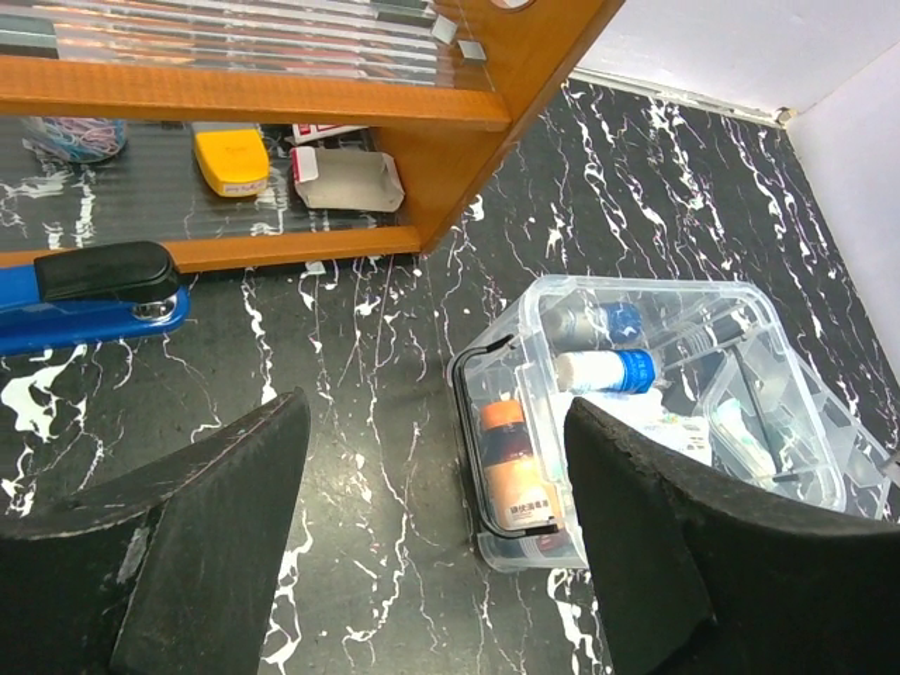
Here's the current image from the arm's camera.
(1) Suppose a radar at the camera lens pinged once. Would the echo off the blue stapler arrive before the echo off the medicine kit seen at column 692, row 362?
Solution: Yes.
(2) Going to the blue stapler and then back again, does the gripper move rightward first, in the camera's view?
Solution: No.
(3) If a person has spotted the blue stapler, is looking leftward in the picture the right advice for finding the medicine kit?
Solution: No.
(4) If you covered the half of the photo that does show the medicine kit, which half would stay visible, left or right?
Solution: Left.
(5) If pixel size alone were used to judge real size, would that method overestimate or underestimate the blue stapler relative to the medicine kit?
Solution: Overestimate.
